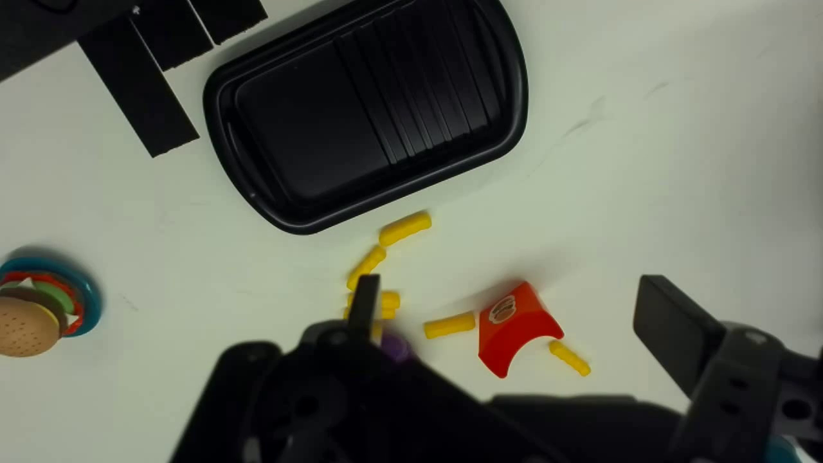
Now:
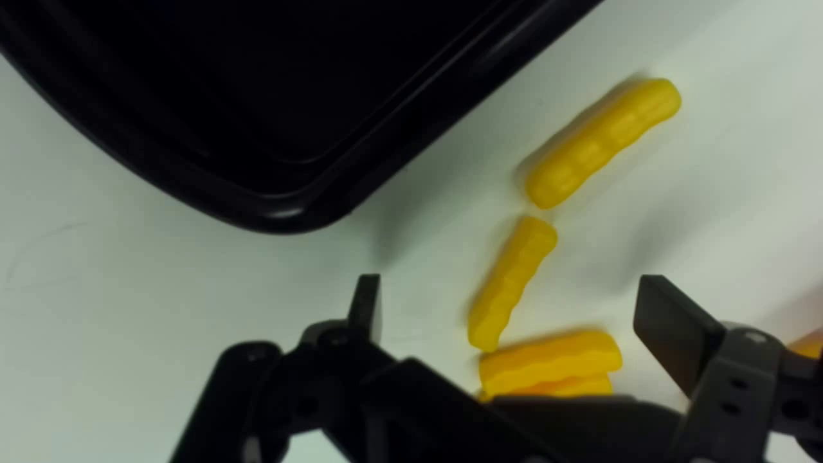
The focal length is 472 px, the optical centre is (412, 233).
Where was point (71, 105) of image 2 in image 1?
[233, 175]
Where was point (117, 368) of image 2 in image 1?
[193, 260]
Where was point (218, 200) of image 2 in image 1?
[270, 213]
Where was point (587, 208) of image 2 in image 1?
[398, 244]
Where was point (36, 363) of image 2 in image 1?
[156, 250]
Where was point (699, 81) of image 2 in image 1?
[440, 212]
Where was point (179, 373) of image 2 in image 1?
[219, 269]
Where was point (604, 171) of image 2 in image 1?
[405, 232]
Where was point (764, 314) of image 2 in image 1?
[455, 297]
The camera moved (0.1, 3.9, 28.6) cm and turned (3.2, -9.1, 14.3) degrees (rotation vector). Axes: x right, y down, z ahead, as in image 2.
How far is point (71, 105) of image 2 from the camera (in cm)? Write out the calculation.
Same point in image 1: (233, 175)
Lens distortion: small
Without the rotation = (233, 175) rotated by (-3.2, 9.1, -14.3) degrees = (309, 238)
Disparity in x = 309 − 71 = 238 px
Pixels from centre = 309 − 412 = -103 px
Depth = (focal length × move right − pixels from centre × move ahead) ÷ disparity = (472 × 0.1 − (-103) × 28.6) ÷ 238 = (47.2 − (-2945.8)) ÷ 238 = 2993 ÷ 238 = 12.6 cm
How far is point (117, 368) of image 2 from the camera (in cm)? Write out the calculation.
Same point in image 1: (193, 260)
Lens distortion: small
Without the rotation = (193, 260) rotated by (-3.2, 9.1, -14.3) degrees = (292, 326)
Disparity in x = 292 − 117 = 175 px
Pixels from centre = 292 − 412 = -120 px
Depth = (focal length × move right − pixels from centre × move ahead) ÷ disparity = (472 × 0.1 − (-120) × 28.6) ÷ 175 = (47.2 − (-3432)) ÷ 175 = 3479.2 ÷ 175 = 19.9 cm
